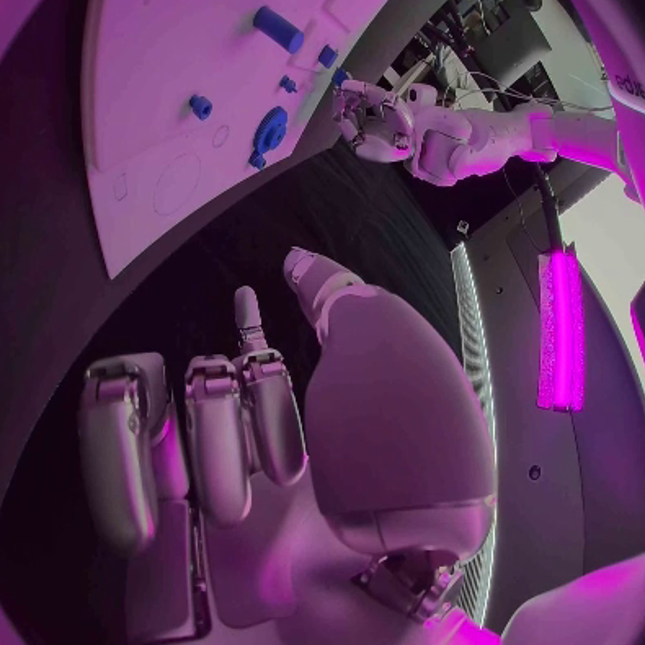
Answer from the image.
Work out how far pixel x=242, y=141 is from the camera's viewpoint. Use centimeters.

Around 23.7 cm.

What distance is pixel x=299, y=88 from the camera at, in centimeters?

Estimated at 25.1 cm.

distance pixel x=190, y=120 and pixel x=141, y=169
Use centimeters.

It comes to 5.3 cm.

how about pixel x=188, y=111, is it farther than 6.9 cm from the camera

yes

